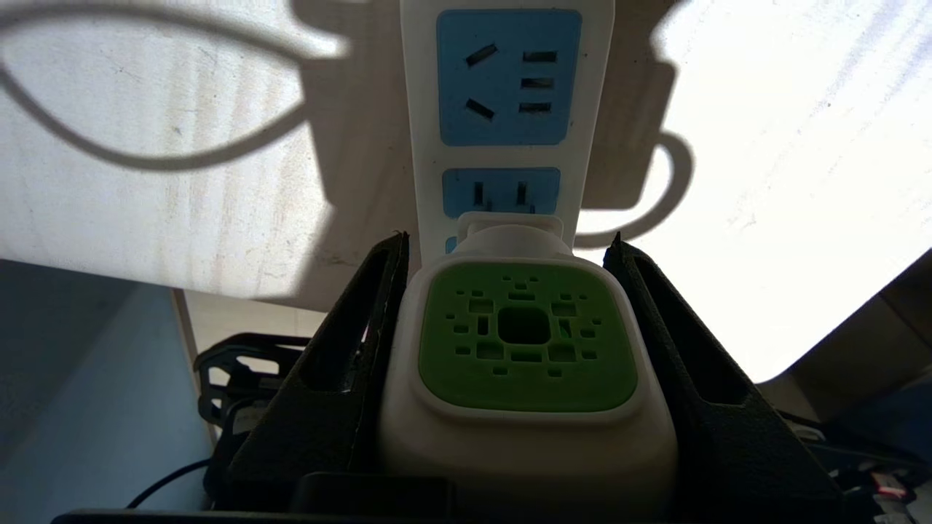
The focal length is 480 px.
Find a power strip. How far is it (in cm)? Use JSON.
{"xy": [506, 57], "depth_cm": 11.7}
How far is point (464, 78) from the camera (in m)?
0.12
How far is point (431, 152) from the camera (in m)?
0.13
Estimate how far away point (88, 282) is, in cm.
97.4
